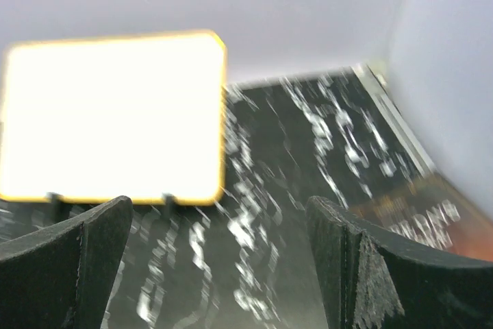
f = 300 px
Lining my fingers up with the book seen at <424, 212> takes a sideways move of 0.218 m right.
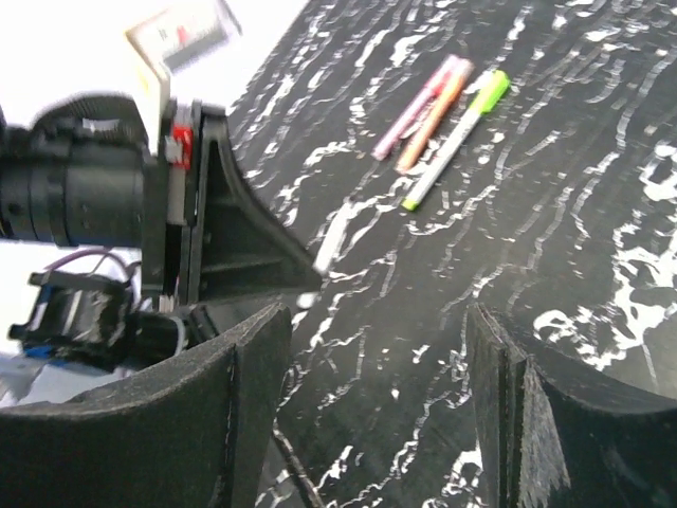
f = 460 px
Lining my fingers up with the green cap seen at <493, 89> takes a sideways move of 0.090 m right.
